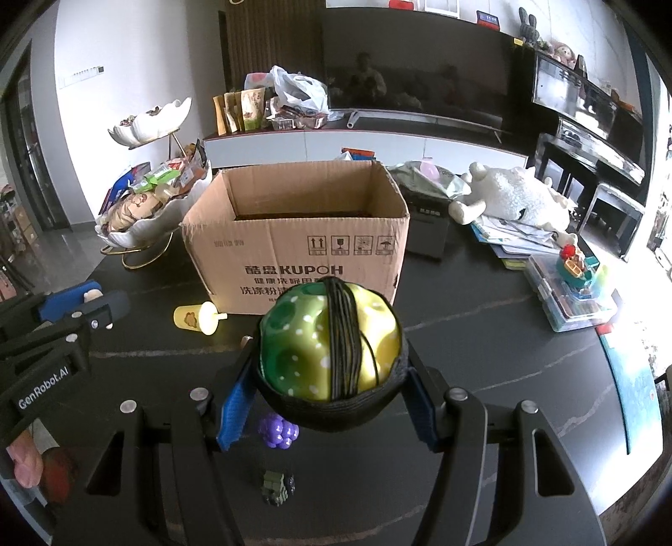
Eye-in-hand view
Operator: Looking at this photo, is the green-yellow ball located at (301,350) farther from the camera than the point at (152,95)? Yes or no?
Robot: no
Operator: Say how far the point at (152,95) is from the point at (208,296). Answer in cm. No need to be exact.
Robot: 276 cm
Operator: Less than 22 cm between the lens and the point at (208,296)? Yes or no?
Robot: no
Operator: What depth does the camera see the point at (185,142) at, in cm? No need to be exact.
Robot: 242 cm
